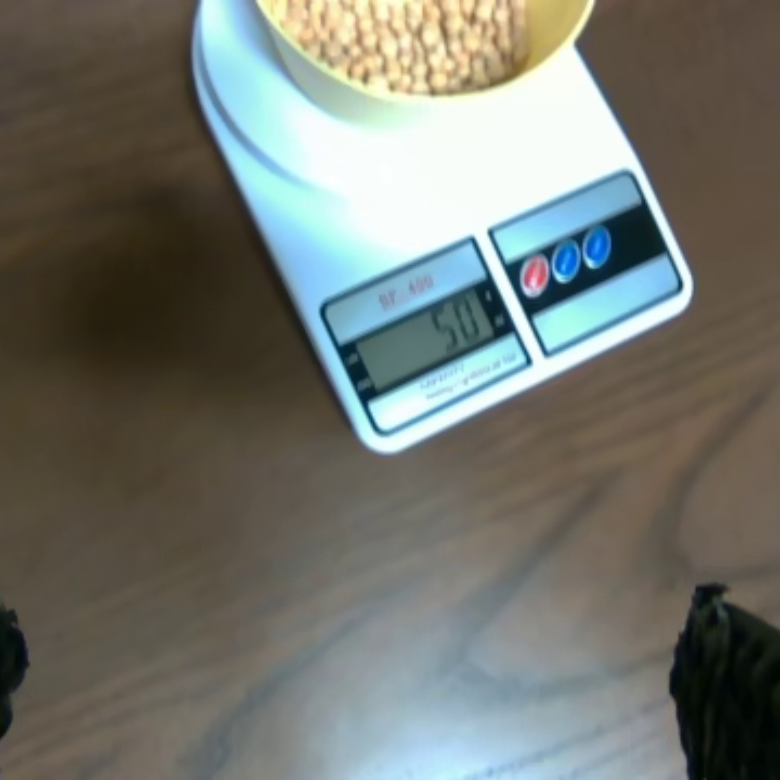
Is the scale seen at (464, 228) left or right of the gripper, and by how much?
right 4.2 cm
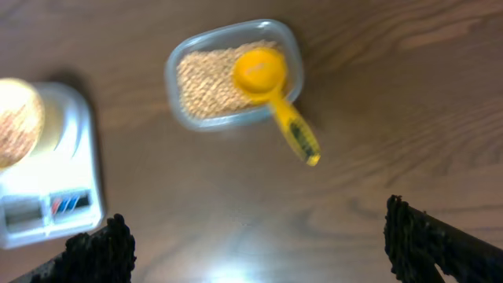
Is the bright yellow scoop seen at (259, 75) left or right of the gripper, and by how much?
right 1.1 cm
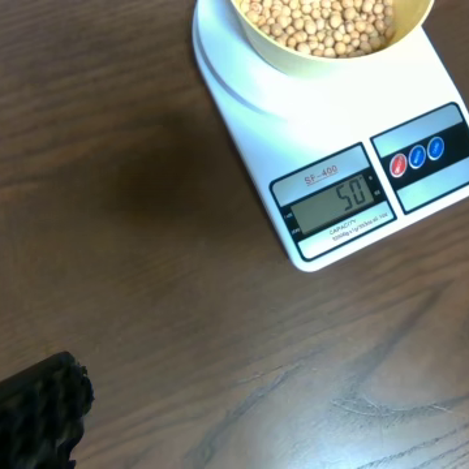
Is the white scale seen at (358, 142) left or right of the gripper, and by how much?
right 4.4 cm
